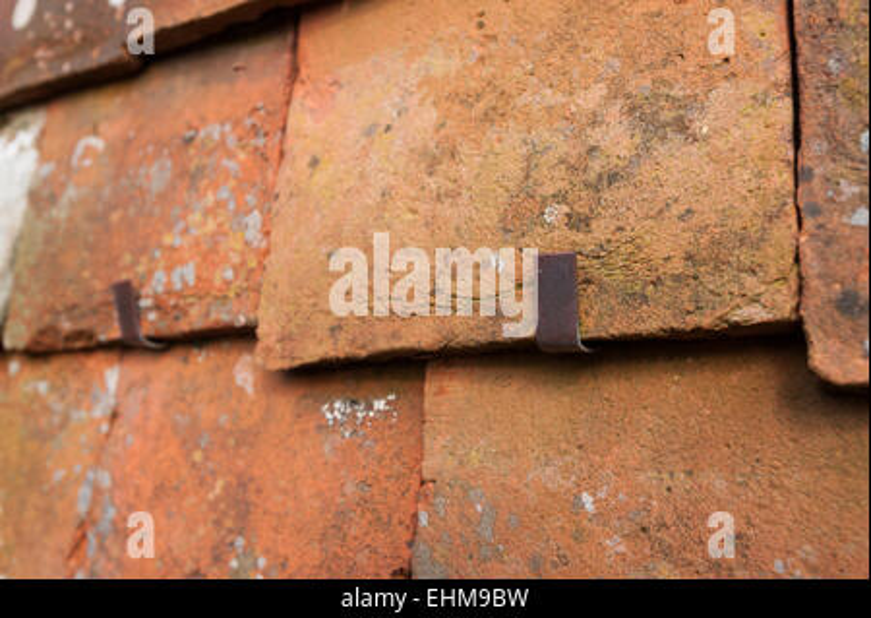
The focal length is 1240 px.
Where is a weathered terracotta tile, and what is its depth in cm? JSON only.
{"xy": [260, 469], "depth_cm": 48.0}
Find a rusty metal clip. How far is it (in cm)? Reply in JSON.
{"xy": [558, 305], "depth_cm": 40.7}
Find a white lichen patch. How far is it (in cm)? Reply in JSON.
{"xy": [359, 413], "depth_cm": 46.2}
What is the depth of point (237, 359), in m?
0.50
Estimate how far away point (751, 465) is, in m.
0.38
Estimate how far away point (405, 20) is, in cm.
47.6
